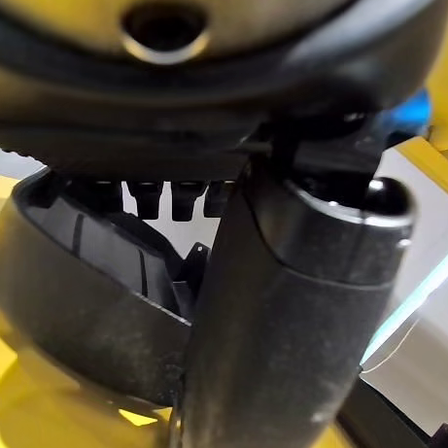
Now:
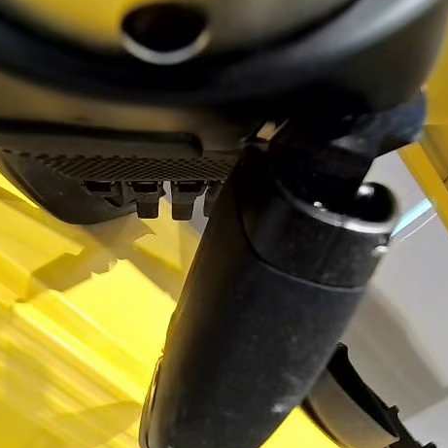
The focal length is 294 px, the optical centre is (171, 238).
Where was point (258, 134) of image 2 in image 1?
on the gripper
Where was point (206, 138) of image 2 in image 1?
on the gripper
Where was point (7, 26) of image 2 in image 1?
on the gripper
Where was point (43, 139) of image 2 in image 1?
on the gripper
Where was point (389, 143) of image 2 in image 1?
on the gripper
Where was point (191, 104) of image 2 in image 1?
on the gripper
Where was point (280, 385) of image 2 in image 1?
on the gripper
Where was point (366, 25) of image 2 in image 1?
on the gripper
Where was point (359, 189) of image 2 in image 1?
on the gripper
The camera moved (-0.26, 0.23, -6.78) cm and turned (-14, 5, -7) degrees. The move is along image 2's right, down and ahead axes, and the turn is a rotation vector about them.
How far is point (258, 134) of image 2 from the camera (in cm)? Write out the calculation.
Same point in image 1: it moves with the camera, so can't triangulate
Depth by eye ≈ 5.9 cm
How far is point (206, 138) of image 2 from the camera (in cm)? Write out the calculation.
Same point in image 1: it moves with the camera, so can't triangulate
Depth by eye ≈ 6.1 cm
